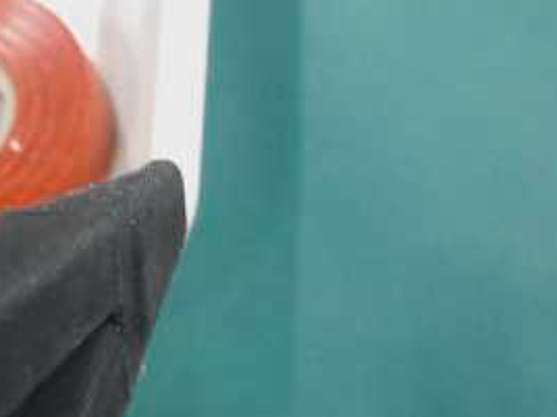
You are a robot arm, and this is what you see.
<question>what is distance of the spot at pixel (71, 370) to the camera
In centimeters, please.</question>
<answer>14.3 centimeters</answer>
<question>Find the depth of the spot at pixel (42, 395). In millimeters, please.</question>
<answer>141 millimeters</answer>
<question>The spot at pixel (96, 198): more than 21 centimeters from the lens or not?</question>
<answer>no</answer>
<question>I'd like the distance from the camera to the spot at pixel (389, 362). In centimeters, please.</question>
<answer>29.6 centimeters</answer>
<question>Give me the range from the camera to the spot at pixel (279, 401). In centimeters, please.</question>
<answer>29.7 centimeters</answer>
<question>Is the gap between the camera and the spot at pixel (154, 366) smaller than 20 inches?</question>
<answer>yes</answer>
